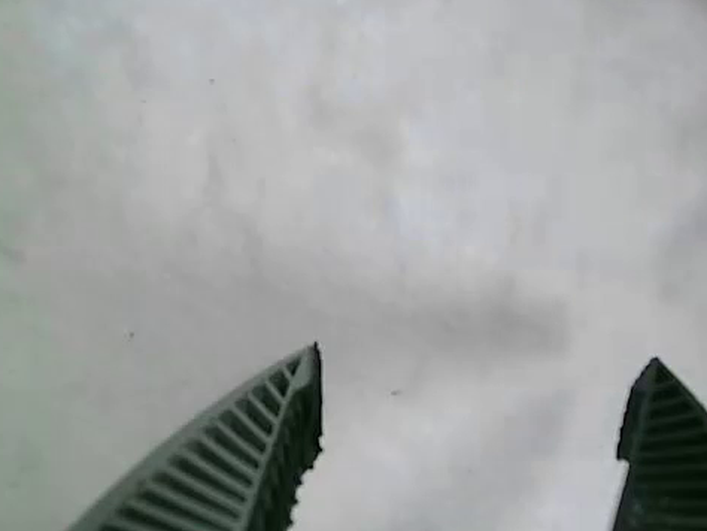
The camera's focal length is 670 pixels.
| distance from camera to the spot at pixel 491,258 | 129 millimeters. |
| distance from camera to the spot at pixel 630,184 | 123 millimeters. |
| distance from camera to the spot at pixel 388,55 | 124 millimeters. |
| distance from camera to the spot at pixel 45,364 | 144 millimeters. |
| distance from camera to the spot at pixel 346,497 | 141 millimeters. |
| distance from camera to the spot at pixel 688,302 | 126 millimeters. |
